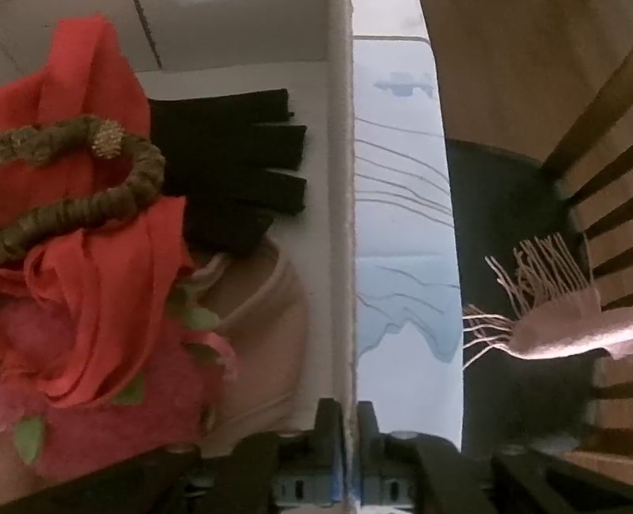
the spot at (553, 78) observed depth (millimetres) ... 1200
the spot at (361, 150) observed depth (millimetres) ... 272
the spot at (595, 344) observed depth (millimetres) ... 436
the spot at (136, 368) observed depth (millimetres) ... 138
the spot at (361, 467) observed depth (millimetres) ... 93
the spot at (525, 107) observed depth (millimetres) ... 1163
